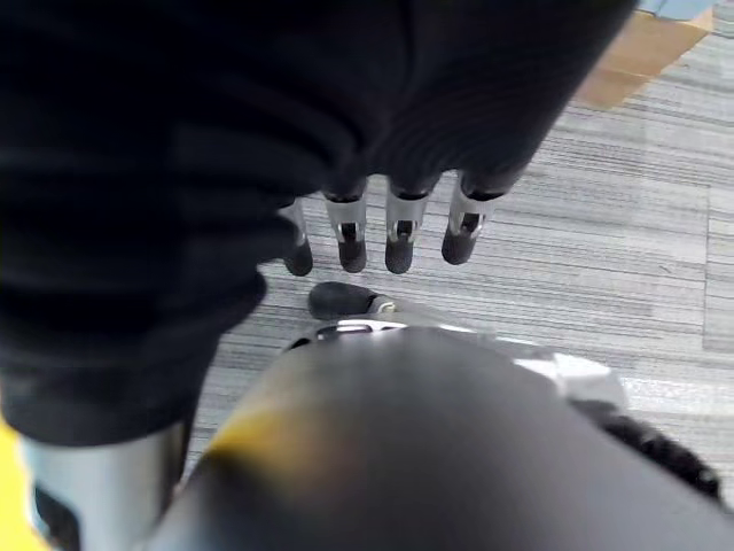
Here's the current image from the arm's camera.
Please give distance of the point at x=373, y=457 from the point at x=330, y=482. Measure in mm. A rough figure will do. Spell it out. nine millimetres
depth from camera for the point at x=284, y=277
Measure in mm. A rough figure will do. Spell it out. five hundred seventy-one millimetres
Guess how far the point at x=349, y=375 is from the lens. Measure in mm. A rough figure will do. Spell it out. ninety-two millimetres
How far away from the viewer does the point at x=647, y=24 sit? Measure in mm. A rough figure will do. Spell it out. four hundred seventy-seven millimetres
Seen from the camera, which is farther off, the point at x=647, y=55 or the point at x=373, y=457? the point at x=647, y=55
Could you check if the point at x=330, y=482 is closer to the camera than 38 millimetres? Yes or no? no
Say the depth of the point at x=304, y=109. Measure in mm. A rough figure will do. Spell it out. sixty-one millimetres
